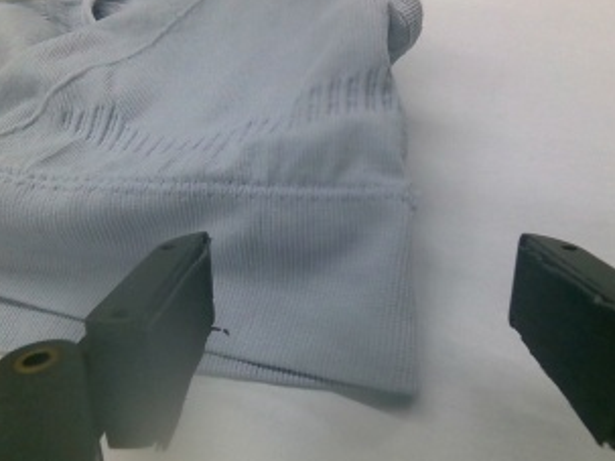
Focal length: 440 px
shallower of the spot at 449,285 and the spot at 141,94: spot at 449,285
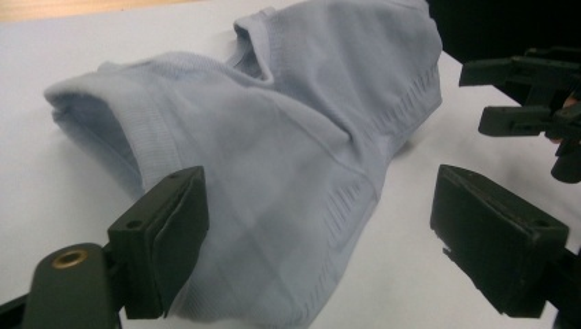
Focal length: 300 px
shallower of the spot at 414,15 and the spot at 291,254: spot at 291,254
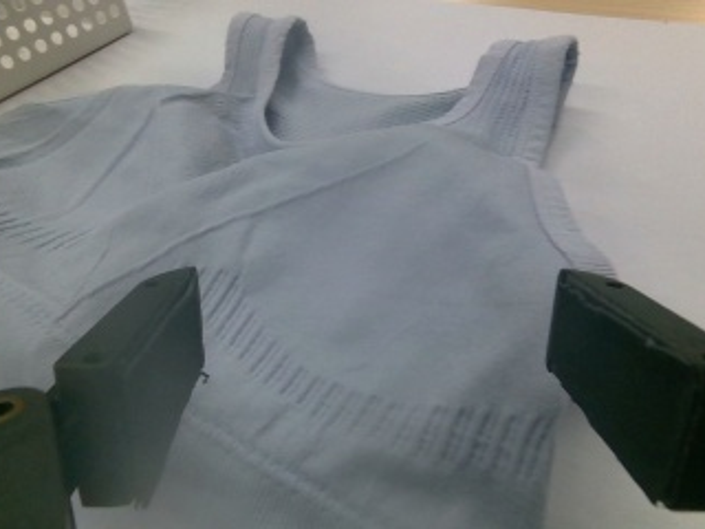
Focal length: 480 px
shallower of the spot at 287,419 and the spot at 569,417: spot at 287,419
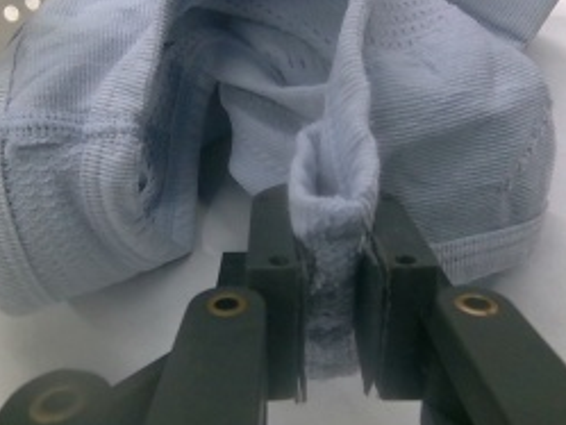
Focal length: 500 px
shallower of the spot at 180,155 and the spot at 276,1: spot at 276,1
